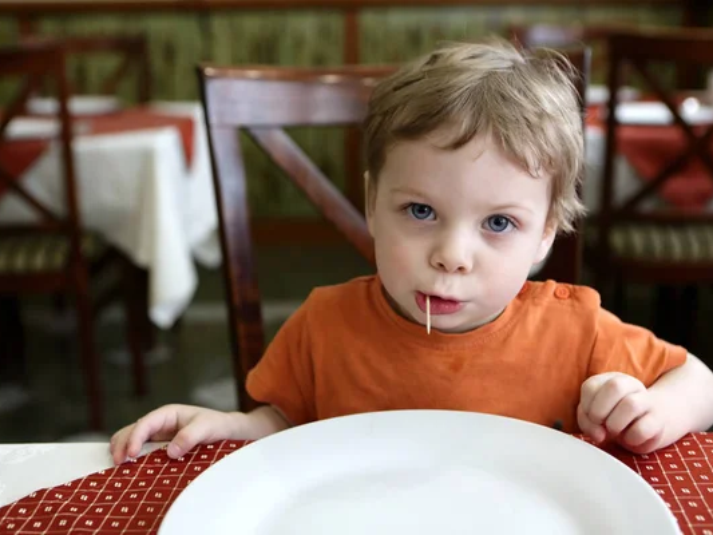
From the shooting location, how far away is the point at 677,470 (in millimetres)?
578

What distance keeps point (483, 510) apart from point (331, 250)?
133 inches

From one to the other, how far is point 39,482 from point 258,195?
3.36 metres

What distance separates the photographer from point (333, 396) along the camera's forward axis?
0.83m

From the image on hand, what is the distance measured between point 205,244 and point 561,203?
1914mm

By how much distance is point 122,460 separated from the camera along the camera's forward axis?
2.03ft

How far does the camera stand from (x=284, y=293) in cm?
328

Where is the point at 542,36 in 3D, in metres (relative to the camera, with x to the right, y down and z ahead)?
(0.62, -0.76, 2.66)

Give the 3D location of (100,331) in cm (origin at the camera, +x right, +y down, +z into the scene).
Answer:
(-93, 23, 292)

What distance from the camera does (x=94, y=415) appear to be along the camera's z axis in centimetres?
217

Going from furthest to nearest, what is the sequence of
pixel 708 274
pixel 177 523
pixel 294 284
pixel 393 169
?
pixel 294 284 > pixel 708 274 > pixel 393 169 > pixel 177 523

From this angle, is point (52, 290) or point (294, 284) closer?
point (52, 290)

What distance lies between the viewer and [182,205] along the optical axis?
222cm

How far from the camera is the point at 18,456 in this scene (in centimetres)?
63

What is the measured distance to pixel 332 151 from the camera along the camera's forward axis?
3876 millimetres

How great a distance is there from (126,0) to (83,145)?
1.97 m

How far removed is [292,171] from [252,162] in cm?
289

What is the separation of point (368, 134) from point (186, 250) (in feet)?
4.69

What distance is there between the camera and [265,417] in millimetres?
826

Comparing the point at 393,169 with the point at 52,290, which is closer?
the point at 393,169

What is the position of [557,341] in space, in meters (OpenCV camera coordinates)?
(0.20, 0.07, 0.79)

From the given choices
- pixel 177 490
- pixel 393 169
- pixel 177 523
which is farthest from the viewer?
pixel 393 169

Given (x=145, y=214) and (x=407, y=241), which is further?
(x=145, y=214)
